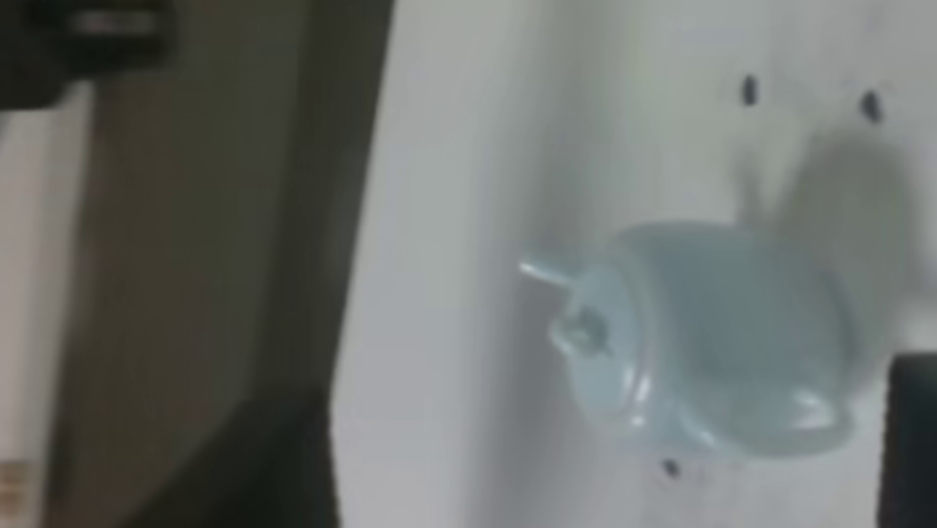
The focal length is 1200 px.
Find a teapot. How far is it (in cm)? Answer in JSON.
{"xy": [714, 343], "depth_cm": 34.4}
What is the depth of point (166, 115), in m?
1.425
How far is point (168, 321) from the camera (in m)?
1.489
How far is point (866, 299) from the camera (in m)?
0.372
